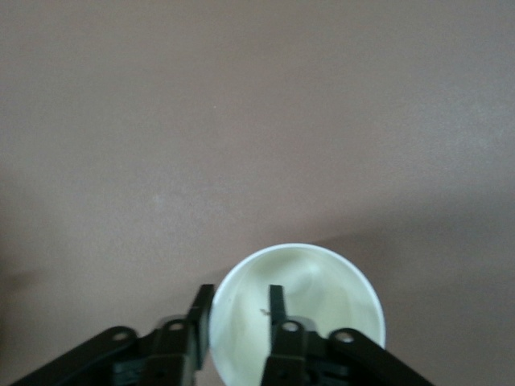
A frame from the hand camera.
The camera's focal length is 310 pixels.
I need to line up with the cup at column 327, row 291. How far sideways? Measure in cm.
right: 5.1 centimetres
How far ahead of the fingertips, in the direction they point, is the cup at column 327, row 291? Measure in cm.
roughly 2.5 centimetres
